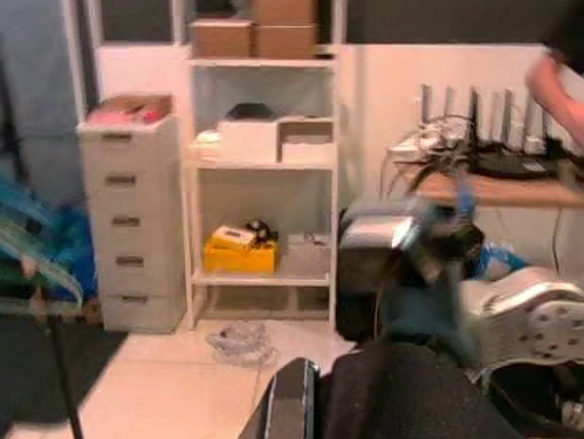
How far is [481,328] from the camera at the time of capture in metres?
0.331

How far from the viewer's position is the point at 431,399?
0.251ft

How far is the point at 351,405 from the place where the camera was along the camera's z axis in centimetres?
7.7

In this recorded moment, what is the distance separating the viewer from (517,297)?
0.339 metres

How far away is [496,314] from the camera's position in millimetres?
333

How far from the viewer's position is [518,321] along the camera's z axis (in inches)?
13.21

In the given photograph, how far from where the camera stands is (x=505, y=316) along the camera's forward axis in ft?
1.095
